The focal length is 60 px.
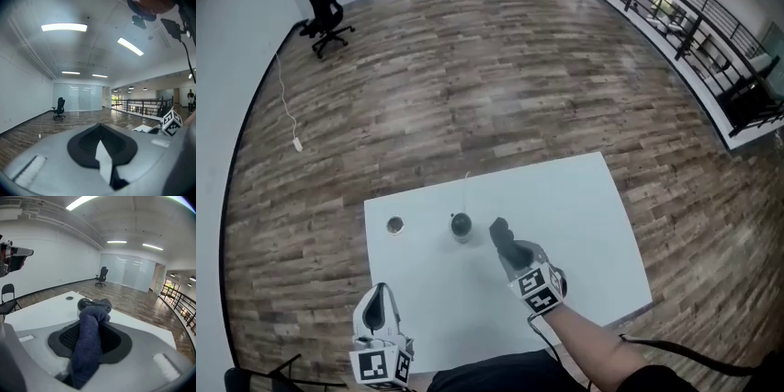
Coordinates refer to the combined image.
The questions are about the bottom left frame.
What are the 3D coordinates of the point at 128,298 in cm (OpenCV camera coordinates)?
(120.9, 19.3, 223.3)

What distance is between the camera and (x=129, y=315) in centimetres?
136.8

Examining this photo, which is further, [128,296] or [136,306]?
[128,296]

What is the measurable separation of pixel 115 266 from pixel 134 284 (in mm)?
1882

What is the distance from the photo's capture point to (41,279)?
1581 mm

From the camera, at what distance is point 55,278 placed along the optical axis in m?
2.101

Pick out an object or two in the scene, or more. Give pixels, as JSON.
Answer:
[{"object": "dark blue cloth", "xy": [90, 335]}]

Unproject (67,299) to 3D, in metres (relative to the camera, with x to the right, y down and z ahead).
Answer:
(-0.233, 0.041, 0.406)

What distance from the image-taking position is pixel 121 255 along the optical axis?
3.545 meters

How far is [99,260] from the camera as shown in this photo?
14.534 ft

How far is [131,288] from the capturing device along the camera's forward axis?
12.411 feet

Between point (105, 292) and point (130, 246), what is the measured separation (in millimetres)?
3739

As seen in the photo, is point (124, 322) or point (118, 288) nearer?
point (124, 322)

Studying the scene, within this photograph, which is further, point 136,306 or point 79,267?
point 79,267

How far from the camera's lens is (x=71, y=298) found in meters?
0.424

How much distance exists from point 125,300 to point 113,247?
3907 mm

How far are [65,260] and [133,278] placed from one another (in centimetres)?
427.8

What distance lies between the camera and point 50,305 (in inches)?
11.81
